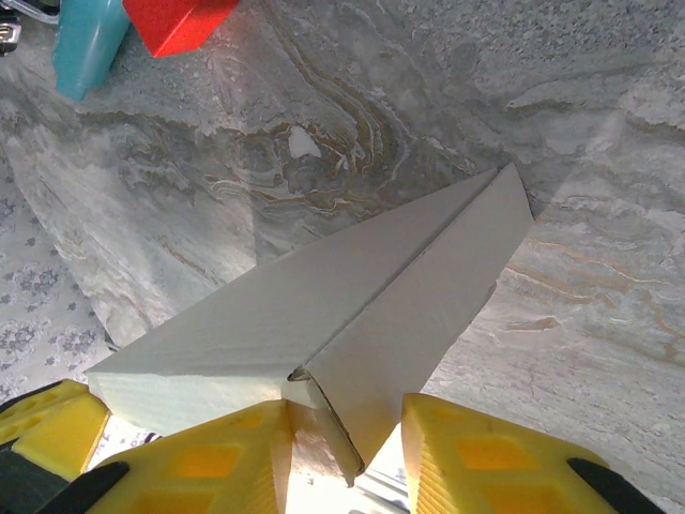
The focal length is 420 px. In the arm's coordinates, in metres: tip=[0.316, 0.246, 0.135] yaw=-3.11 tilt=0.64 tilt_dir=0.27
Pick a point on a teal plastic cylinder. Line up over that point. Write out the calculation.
Teal plastic cylinder: pixel (91, 43)
Where the gripper would land: (356, 406)
Error right in the image ≈ -0.250 m
Error up in the image ≈ 0.055 m
Image right, in the arm's axes = (cos(yaw), sin(yaw)) = (cos(-3.11), sin(-3.11)) = (-1.000, -0.032)
Image up, in the arm's axes = (-sin(yaw), cos(yaw)) = (0.032, -1.000)
Move = error right * image right + error up * image up = -0.250 * (-1.000, -0.032) + 0.055 * (0.032, -1.000) = (0.252, -0.047) m
Goal = tip + move = (0.316, 0.246) + (0.252, -0.047) = (0.568, 0.199) m
Distance to move = sqrt(0.252^2 + (-0.047)^2) = 0.256 m
Lined up before moving (within 0.02 m)? 0.256 >= 0.02, so no
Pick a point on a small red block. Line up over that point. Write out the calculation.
Small red block: pixel (177, 21)
Where the gripper would land: (356, 406)
Error right in the image ≈ -0.156 m
Error up in the image ≈ 0.068 m
Image right, in the arm's axes = (cos(yaw), sin(yaw)) = (cos(-3.11), sin(-3.11)) = (-1.000, -0.032)
Image up, in the arm's axes = (-sin(yaw), cos(yaw)) = (0.032, -1.000)
Move = error right * image right + error up * image up = -0.156 * (-1.000, -0.032) + 0.068 * (0.032, -1.000) = (0.158, -0.063) m
Goal = tip + move = (0.316, 0.246) + (0.158, -0.063) = (0.474, 0.183) m
Distance to move = sqrt(0.158^2 + (-0.063)^2) = 0.170 m
Lined up before moving (within 0.02 m)? 0.170 >= 0.02, so no
